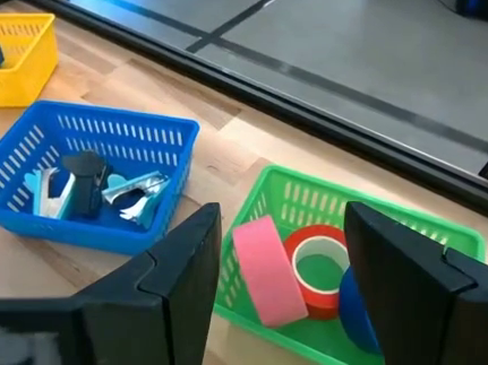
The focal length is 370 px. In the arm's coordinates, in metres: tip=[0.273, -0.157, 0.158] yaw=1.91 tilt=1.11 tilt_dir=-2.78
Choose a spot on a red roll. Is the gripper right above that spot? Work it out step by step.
Red roll: pixel (317, 266)
Spot straight below the gripper: (285, 354)
Gap right in the picture ≈ 0.026 m
Gap up in the picture ≈ 0.066 m
Picture right, in the arm's axes = (cos(yaw), sin(yaw)) = (cos(1.91), sin(1.91)) = (-0.333, 0.943)
Picture up, in the arm's axes = (-sin(yaw), cos(yaw)) = (-0.943, -0.333)
Move = gap right · picture right + gap up · picture up = 0.026 · (-0.333, 0.943) + 0.066 · (-0.943, -0.333) = (-0.071, 0.003) m
Target = tip + move = (0.273, -0.157) + (-0.071, 0.003) = (0.202, -0.154) m
Length of the move = √((-0.071)² + 0.003²) = 0.071 m
Lined up (within 0.02 m)? 0.071 ≥ 0.02, so no
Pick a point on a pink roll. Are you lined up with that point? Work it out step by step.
Pink roll: pixel (264, 269)
Spot straight below the gripper: (285, 354)
Gap right in the picture ≈ -0.011 m
Gap up in the picture ≈ 0.027 m
Picture right, in the arm's axes = (cos(yaw), sin(yaw)) = (cos(1.91), sin(1.91)) = (-0.333, 0.943)
Picture up, in the arm's axes = (-sin(yaw), cos(yaw)) = (-0.943, -0.333)
Move = gap right · picture right + gap up · picture up = -0.011 · (-0.333, 0.943) + 0.027 · (-0.943, -0.333) = (-0.022, -0.019) m
Target = tip + move = (0.273, -0.157) + (-0.022, -0.019) = (0.251, -0.176) m
Length of the move = √((-0.022)² + (-0.019)²) = 0.029 m
Lined up (within 0.02 m)? 0.029 ≥ 0.02, so no
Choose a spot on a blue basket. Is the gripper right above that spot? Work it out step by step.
Blue basket: pixel (77, 184)
Spot straight below the gripper: (285, 354)
Gap right in the picture ≈ -0.161 m
Gap up in the picture ≈ 0.126 m
Picture right, in the arm's axes = (cos(yaw), sin(yaw)) = (cos(1.91), sin(1.91)) = (-0.333, 0.943)
Picture up, in the arm's axes = (-sin(yaw), cos(yaw)) = (-0.943, -0.333)
Move = gap right · picture right + gap up · picture up = -0.161 · (-0.333, 0.943) + 0.126 · (-0.943, -0.333) = (-0.065, -0.194) m
Target = tip + move = (0.273, -0.157) + (-0.065, -0.194) = (0.208, -0.351) m
Length of the move = √((-0.065)² + (-0.194)²) = 0.205 m
Lined up (within 0.02 m)? 0.205 ≥ 0.02, so no
